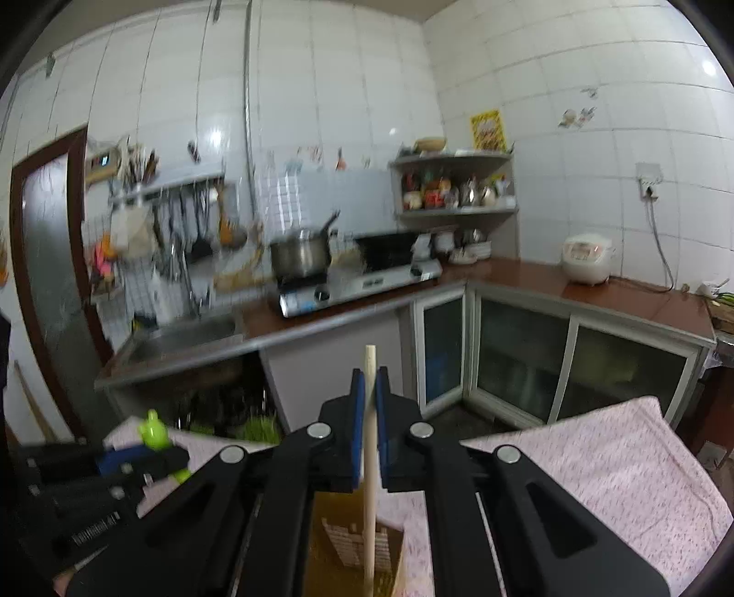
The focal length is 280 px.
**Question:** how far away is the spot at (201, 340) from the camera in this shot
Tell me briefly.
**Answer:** Approximately 86.9 centimeters.

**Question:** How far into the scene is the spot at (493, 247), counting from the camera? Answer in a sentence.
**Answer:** Its depth is about 167.7 centimeters.

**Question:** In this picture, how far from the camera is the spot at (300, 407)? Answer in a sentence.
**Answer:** It's about 98.9 centimeters away.

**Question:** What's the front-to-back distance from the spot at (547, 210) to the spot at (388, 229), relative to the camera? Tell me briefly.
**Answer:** Looks like 40.0 centimeters.

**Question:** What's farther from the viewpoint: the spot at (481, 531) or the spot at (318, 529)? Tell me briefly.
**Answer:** The spot at (318, 529), I'd say.

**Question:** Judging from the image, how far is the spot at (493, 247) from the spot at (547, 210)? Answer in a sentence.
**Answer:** The distance is about 47.1 centimeters.

